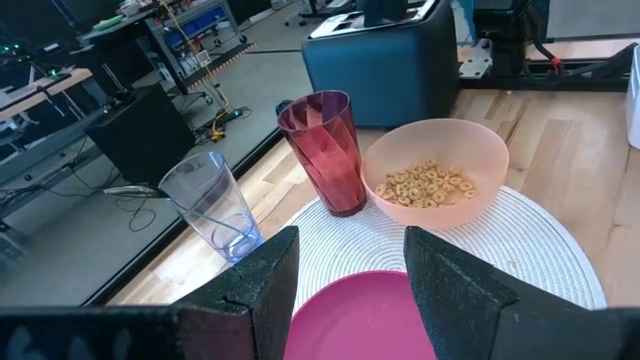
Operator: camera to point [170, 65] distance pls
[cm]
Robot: 335.5 centimeters.
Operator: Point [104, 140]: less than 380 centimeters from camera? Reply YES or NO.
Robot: YES.
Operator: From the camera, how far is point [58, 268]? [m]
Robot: 2.110 meters.
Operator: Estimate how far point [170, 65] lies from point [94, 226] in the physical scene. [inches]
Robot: 72.4 inches.
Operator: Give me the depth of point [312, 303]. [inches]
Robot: 13.7 inches.
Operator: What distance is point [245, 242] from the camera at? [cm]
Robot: 43.7 centimeters.
